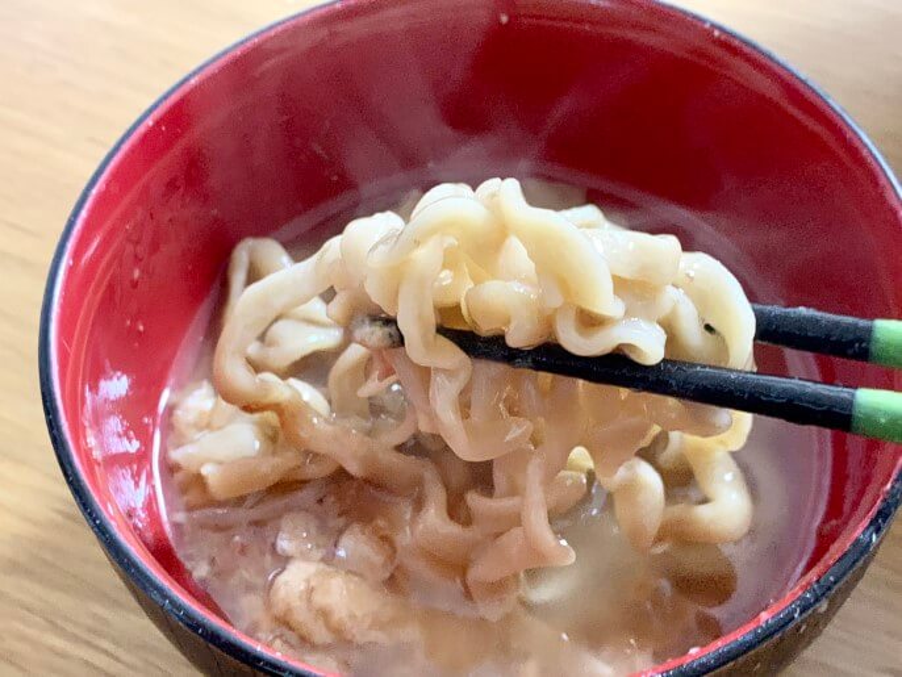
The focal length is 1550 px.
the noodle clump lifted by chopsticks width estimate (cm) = 7.1
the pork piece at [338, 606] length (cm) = 2.0
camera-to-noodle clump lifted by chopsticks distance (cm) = 19.3
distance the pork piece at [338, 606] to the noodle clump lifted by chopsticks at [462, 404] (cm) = 3.1
